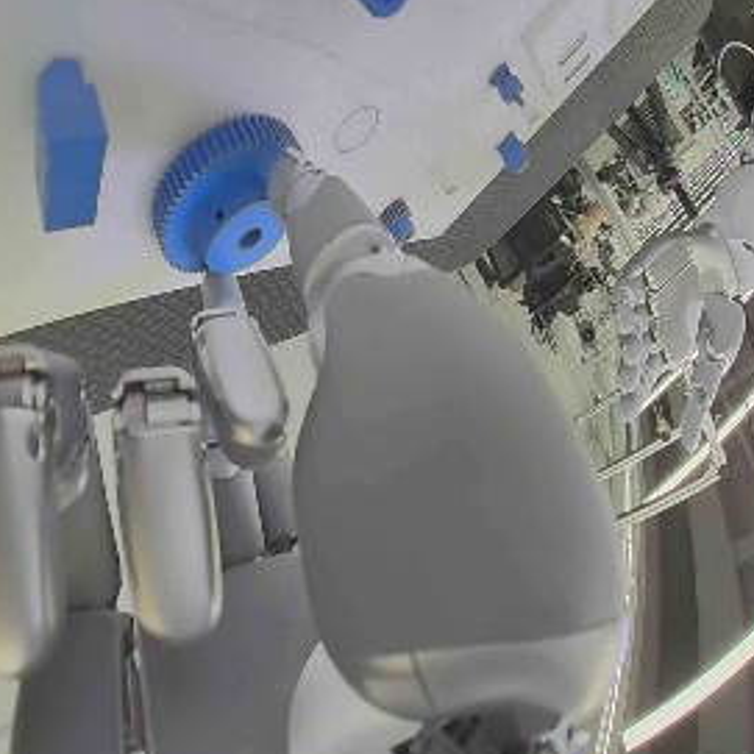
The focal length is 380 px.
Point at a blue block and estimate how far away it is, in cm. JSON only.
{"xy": [73, 143], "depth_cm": 6.1}
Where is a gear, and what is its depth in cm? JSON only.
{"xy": [223, 198], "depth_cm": 12.3}
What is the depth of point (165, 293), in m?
0.178
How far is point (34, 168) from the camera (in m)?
0.079
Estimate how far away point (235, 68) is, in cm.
10.0
